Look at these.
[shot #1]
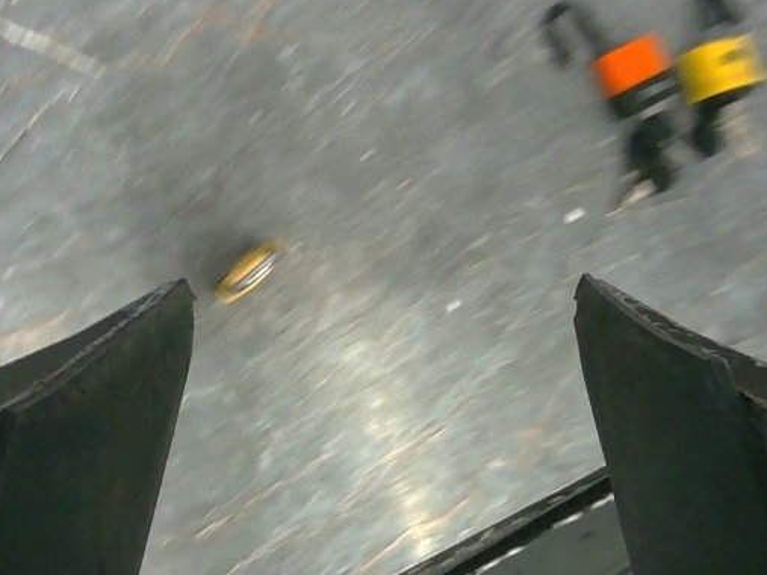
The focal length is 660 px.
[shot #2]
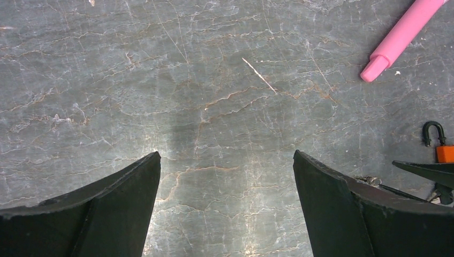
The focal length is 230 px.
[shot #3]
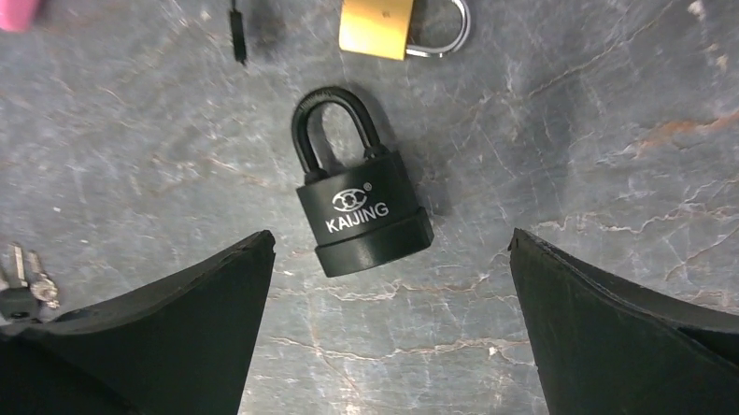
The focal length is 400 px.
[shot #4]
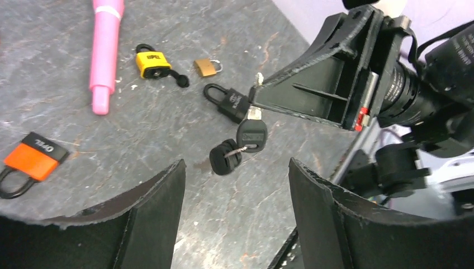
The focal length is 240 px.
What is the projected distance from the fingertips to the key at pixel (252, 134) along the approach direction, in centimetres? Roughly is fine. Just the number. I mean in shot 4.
5
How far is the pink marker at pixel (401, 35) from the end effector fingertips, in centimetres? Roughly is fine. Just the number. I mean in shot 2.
35
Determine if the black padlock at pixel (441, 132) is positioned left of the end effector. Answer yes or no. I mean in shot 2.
No
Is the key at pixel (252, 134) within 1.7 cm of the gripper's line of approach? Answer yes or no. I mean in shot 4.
No
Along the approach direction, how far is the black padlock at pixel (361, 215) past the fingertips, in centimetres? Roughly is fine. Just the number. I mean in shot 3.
3
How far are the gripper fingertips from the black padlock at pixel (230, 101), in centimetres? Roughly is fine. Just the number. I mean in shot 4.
29
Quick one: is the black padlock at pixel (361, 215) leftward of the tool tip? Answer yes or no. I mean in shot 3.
Yes
